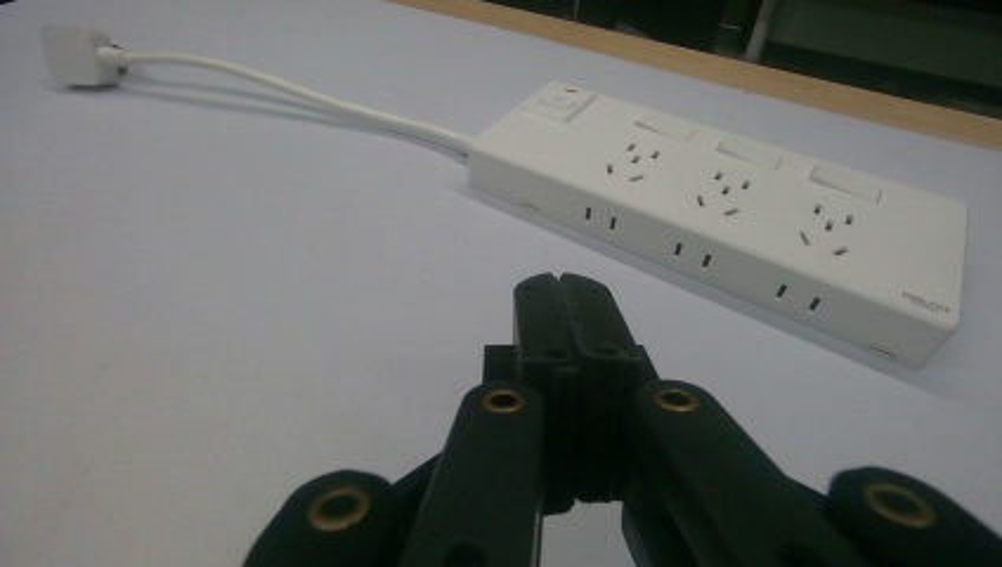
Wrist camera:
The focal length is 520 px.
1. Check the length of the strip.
Approx. 8.2 inches.
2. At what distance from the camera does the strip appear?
Approx. 8.7 inches.
